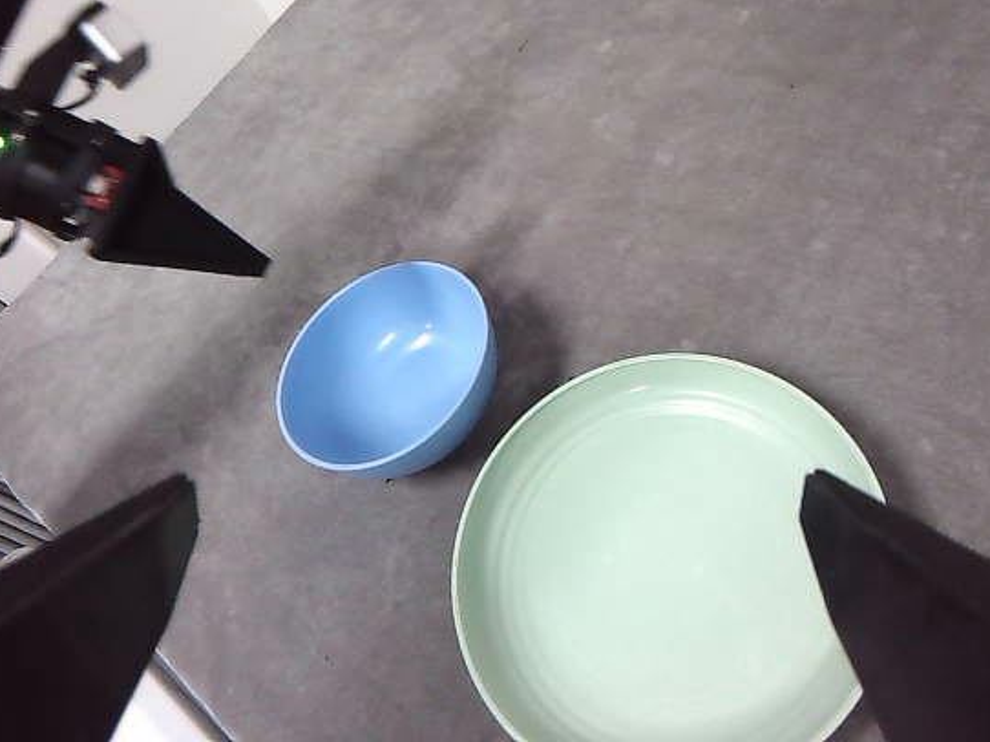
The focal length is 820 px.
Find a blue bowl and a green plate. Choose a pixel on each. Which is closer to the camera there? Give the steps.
Blue bowl: at (388, 375), depth ≈ 51.3 cm
Green plate: at (636, 596), depth ≈ 38.2 cm
Compare the depths: 38.2 < 51.3
Closer: green plate
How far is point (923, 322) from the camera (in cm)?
40.6
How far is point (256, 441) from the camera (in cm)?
54.1
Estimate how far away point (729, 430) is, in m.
0.41
